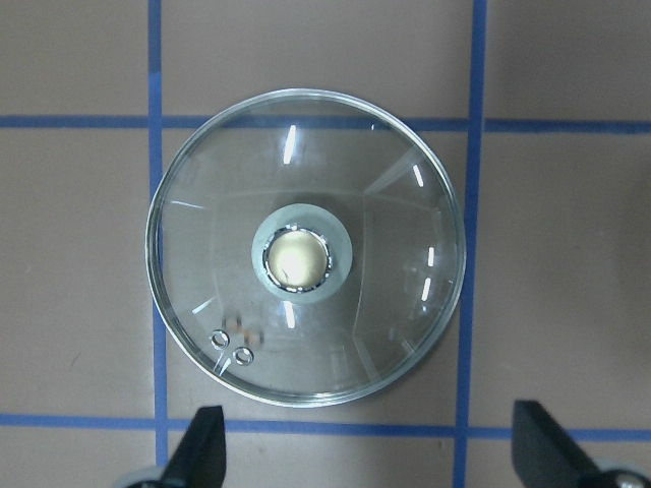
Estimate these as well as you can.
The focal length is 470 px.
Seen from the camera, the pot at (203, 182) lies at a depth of 34.2 centimetres.
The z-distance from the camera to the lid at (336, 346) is 35.4 centimetres.
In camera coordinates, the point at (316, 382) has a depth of 35.4 centimetres.
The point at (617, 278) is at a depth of 35.6 centimetres.
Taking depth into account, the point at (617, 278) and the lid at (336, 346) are 21.9 centimetres apart.
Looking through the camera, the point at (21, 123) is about 35.2 centimetres away.
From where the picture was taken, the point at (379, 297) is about 35.3 centimetres away.
